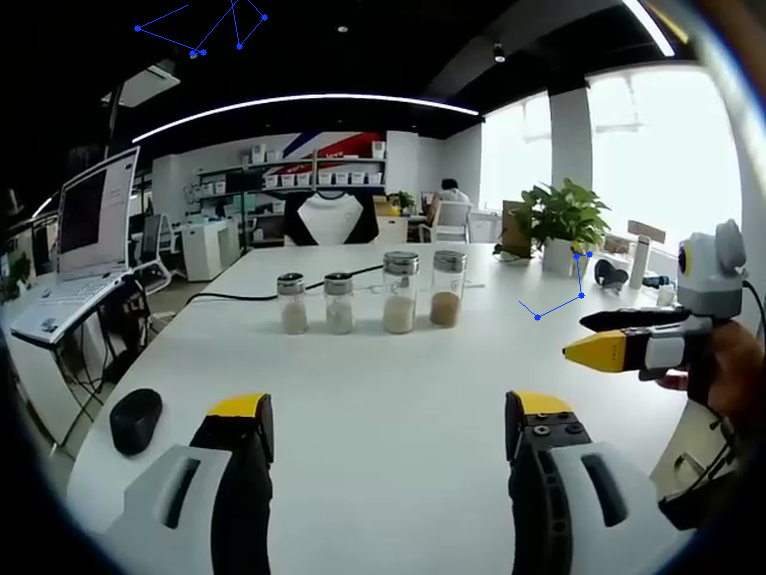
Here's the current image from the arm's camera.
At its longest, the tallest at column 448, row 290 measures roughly 13 cm.
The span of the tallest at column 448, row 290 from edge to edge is 5 cm.
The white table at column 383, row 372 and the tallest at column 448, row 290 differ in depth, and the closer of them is the white table.
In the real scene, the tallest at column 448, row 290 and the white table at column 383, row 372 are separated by 18 cm, point to point.
